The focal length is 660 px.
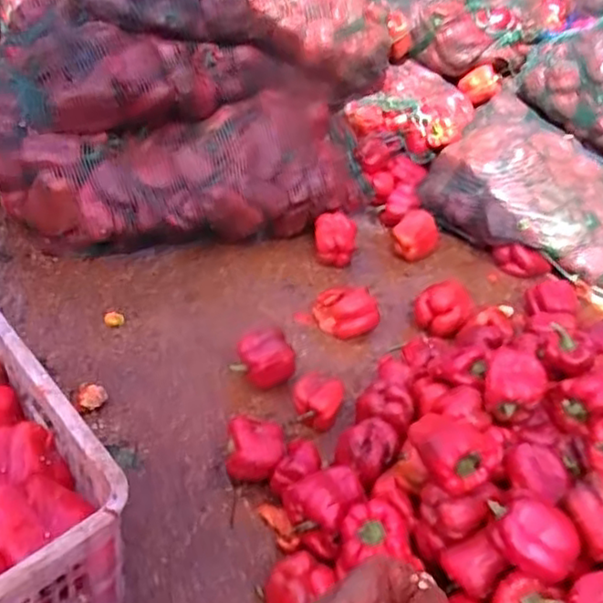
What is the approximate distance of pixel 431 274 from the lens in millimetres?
1472

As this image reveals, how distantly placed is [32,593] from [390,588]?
1.289ft

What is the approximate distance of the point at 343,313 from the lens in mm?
1234

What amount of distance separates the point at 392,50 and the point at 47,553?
1510 millimetres

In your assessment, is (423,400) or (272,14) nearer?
(423,400)

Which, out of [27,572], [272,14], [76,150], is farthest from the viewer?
[272,14]

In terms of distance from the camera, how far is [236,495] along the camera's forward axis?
957 mm

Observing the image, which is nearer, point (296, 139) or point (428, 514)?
point (428, 514)

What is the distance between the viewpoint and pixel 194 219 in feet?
4.21

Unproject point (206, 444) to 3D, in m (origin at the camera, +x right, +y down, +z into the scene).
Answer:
(-0.146, 0.217, 1.017)

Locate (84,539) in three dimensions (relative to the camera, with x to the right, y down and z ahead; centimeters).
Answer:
(-18.2, 19.9, 55.4)

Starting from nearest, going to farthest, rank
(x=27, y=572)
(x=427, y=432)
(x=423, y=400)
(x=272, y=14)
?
(x=27, y=572)
(x=427, y=432)
(x=423, y=400)
(x=272, y=14)

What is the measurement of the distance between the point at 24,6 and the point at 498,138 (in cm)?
117.2

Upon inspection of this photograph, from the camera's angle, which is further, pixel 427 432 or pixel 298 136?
pixel 298 136

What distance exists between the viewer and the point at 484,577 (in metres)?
0.82

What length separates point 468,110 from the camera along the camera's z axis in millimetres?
1728

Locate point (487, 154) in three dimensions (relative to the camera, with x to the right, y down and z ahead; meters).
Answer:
(0.405, -0.324, 1.489)

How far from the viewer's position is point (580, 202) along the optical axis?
1.50m

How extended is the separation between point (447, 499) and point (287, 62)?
1000 millimetres

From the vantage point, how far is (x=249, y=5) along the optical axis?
1.35 m

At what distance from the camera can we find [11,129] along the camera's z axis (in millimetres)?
1263

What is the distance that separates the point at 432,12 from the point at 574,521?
1.34m

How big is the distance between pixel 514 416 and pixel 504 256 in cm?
61.0
